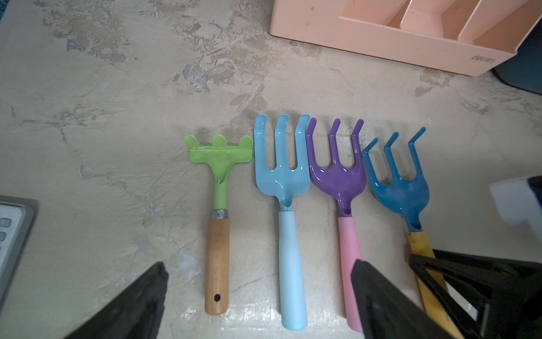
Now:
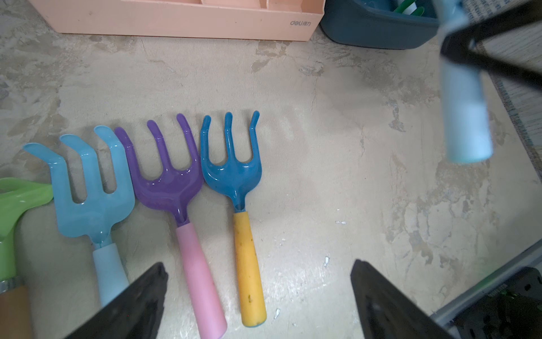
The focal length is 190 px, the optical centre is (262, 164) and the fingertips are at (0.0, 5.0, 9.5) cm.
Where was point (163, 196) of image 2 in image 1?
[330, 185]
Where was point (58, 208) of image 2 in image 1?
[257, 167]
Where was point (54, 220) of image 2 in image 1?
[249, 177]
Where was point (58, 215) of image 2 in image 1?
[256, 173]
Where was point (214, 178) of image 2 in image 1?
[379, 188]
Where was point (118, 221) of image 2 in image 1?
[299, 194]
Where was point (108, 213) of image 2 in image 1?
[289, 185]
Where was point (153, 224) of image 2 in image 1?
[315, 206]
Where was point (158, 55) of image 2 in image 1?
[336, 65]
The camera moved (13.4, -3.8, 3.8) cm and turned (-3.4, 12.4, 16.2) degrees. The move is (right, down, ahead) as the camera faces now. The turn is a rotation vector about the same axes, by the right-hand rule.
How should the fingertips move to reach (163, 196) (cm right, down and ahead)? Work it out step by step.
In image 1: (330, 185)
Lens distortion: small
With the camera's turn undone = (330, 185) rotated by (3.4, -12.4, -16.2) degrees = (288, 160)
Shift in x = 288 - 163 = 125 px
Pixels from centre = 288 - 262 = 26 px
Depth = (focal length * move right - pixels from centre * move ahead) / shift = (190 * 13.4 - 26 * 3.8) / 125 = (2546 - 98.8) / 125 = 2447.2 / 125 = 19.6 cm
Right of the camera: about -10.2 cm
Down from the camera: about 3.1 cm
Offset = (right, down, depth) - fingertips = (-10.2, 3.1, 19.6) - (0.0, 5.0, 9.5) = (-10.2, -1.9, 10.1) cm
Would the fingertips close on that exact spot? no
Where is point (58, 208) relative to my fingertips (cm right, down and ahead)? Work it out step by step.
In image 1: (257, 167)
Lens distortion: small
With the camera's turn undone = (257, 167) rotated by (3.4, -12.4, -16.2) degrees = (215, 163)
Shift in x = 215 - 58 = 157 px
Pixels from centre = 215 - 262 = -47 px
Depth = (focal length * move right - pixels from centre * move ahead) / shift = (190 * 13.4 - (-47) * 3.8) / 157 = (2546 - (-178.6)) / 157 = 2724.6 / 157 = 17.4 cm
Right of the camera: about -18.8 cm
Down from the camera: about 3.8 cm
Offset = (right, down, depth) - fingertips = (-18.8, 3.8, 17.4) - (0.0, 5.0, 9.5) = (-18.8, -1.2, 7.9) cm
Would the fingertips close on that exact spot? no
